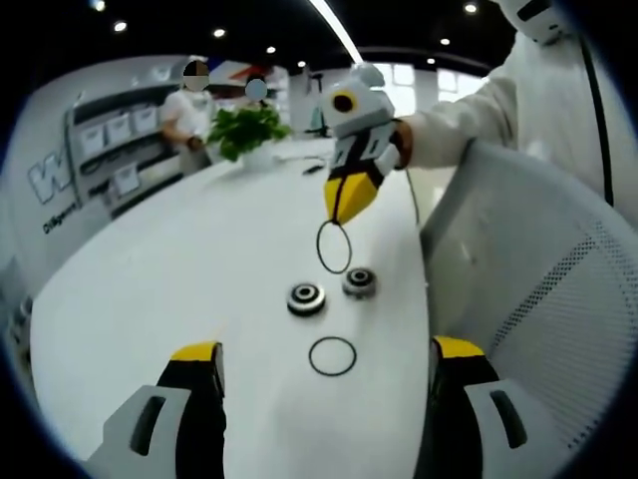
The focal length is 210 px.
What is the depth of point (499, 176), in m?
0.190
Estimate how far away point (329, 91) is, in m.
0.189
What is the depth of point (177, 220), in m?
0.488
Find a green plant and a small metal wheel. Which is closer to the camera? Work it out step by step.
Green plant: at (240, 130), depth ≈ 69.9 cm
Small metal wheel: at (306, 298), depth ≈ 21.7 cm
Depths: 21.7 < 69.9
Closer to the camera: small metal wheel
